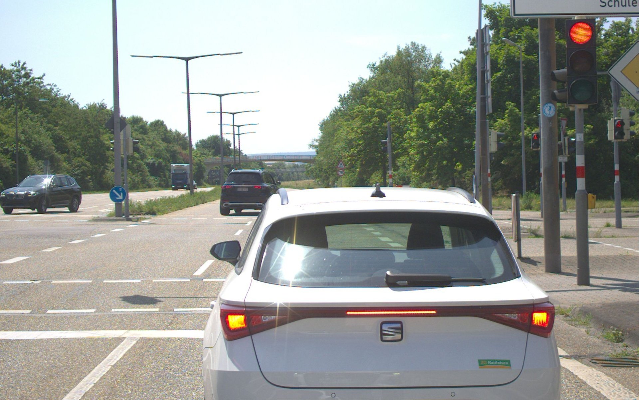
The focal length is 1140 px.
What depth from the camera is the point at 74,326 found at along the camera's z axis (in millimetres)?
11521

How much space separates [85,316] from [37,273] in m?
5.91

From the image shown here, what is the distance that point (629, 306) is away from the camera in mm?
12183

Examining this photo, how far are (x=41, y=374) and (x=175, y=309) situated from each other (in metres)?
4.41

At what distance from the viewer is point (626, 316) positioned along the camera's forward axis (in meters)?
11.3

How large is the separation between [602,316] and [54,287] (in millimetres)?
7666

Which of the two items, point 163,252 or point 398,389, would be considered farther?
point 163,252

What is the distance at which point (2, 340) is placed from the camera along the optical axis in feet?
34.8

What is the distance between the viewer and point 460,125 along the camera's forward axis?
214 feet

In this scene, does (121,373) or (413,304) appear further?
(121,373)

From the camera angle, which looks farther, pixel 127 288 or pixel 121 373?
pixel 127 288

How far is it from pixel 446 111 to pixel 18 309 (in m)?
53.7

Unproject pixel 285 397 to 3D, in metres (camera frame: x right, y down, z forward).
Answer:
(-0.13, 0.83, 4.76)

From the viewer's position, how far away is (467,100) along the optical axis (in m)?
64.5

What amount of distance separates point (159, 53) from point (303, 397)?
2611 inches

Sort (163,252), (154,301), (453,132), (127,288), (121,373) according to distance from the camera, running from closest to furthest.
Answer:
(121,373), (154,301), (127,288), (163,252), (453,132)

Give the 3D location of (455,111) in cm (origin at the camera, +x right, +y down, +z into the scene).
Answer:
(778, -475, 6431)

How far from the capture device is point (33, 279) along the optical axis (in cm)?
1689

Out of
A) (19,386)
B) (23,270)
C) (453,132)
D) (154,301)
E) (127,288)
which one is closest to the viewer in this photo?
(19,386)

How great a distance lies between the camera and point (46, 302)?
45.1 feet

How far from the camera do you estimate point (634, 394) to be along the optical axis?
307 inches

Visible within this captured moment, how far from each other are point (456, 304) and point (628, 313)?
7255mm

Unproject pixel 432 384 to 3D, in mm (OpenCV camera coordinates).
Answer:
(475, 775, 4717)
